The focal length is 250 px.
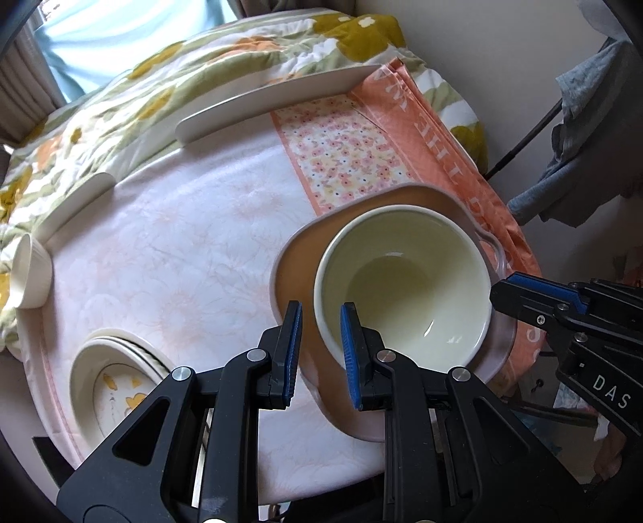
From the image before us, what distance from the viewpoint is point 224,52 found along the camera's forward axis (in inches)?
23.29

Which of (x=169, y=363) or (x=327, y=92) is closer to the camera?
(x=169, y=363)

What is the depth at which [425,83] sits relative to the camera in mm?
523

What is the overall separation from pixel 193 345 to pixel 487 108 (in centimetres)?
92.8

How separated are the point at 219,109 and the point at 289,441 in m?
0.344

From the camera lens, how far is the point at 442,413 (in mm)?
61

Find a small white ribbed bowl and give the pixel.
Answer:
[30, 274]

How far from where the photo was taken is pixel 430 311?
14.7 centimetres

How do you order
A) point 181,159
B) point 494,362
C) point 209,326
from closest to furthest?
point 494,362
point 209,326
point 181,159

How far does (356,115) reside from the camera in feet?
0.880

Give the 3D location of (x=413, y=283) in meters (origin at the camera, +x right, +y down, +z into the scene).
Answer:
(0.059, 0.023, 0.152)

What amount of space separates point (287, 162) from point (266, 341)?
0.200m

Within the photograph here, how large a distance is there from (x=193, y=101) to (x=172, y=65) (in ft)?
1.322

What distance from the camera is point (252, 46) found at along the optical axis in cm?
59.7

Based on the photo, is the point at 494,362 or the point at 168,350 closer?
the point at 494,362

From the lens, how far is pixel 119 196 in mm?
228

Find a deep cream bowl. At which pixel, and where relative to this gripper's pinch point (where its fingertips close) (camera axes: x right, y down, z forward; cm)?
(402, 282), offset (5.2, -1.2, 2.3)

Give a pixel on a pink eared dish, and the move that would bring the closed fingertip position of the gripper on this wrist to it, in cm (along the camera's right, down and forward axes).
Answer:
[297,274], offset (-1.3, -2.0, 0.9)

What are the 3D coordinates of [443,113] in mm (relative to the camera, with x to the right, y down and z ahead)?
(302, -332, 495)

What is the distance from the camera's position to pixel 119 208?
0.225m
